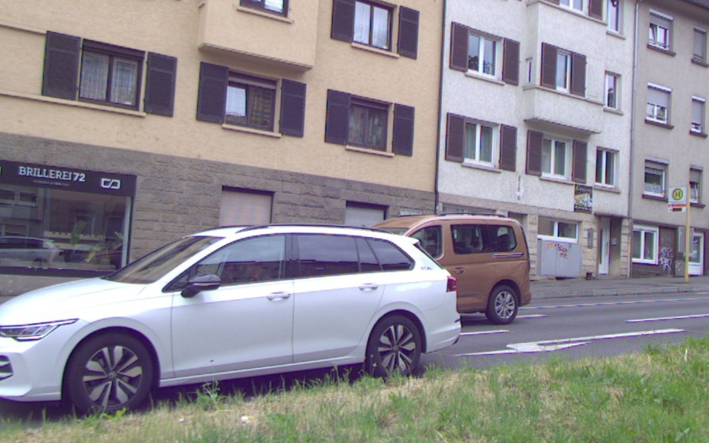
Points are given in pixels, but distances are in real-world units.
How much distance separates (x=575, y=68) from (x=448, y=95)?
5.78 metres

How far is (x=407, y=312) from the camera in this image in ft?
22.0

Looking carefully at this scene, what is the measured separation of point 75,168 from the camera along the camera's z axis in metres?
16.5

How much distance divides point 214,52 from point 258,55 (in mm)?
1246

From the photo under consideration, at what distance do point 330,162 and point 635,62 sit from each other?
15.2m

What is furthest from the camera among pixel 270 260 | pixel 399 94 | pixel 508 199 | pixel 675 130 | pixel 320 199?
pixel 675 130

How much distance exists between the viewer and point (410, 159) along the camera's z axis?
22102 millimetres

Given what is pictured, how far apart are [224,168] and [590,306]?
9785 millimetres

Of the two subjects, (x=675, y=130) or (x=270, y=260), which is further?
(x=675, y=130)

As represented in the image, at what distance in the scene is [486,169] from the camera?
23.9m

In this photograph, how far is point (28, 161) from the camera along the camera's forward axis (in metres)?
15.9

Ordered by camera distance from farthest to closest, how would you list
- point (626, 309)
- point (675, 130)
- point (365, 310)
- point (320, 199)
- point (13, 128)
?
point (675, 130) > point (320, 199) > point (13, 128) > point (626, 309) > point (365, 310)

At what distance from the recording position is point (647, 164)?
29.2 m

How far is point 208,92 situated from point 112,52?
8.57 feet

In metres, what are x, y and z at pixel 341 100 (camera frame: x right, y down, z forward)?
(-0.40, -3.46, 20.64)

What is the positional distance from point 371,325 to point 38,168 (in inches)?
479

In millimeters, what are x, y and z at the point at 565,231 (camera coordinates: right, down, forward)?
(8003, 357, 26922)

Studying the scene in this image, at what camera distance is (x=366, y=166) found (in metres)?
21.2

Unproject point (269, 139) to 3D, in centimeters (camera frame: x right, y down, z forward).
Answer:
(-239, -222, 1938)

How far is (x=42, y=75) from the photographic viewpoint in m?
16.1

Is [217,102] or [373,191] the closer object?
[217,102]

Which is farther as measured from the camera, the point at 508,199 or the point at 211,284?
the point at 508,199

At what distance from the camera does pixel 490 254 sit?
11.8 meters
